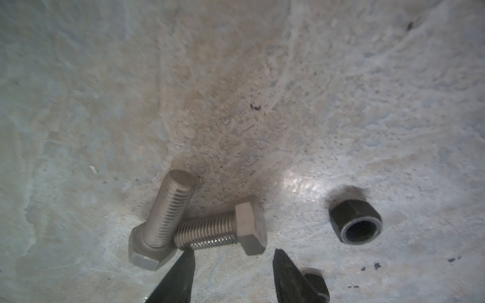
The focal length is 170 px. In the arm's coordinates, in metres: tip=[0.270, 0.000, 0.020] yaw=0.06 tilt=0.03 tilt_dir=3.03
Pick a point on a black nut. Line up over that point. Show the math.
Black nut: pixel (319, 284)
Spot straight below the gripper: (233, 234)
Error right in the picture: about 0.061 m
Error up in the picture: about -0.038 m
Picture right, in the arm's axes = (cos(yaw), sin(yaw)) = (cos(0.06), sin(0.06)) = (0.998, 0.060)
Picture up, in the arm's axes = (-sin(yaw), cos(yaw)) = (-0.060, 0.998)
Move = error right * picture right + error up * picture up = 0.061 * (0.998, 0.060) + (-0.038) * (-0.060, 0.998) = (0.063, -0.034) m
New position = tip + move = (0.270, 0.000) + (0.063, -0.034) = (0.333, -0.034) m
Distance to move = sqrt(0.063^2 + (-0.034)^2) = 0.072 m
Lined up to begin with (within 0.02 m)? 0.072 >= 0.02, so no
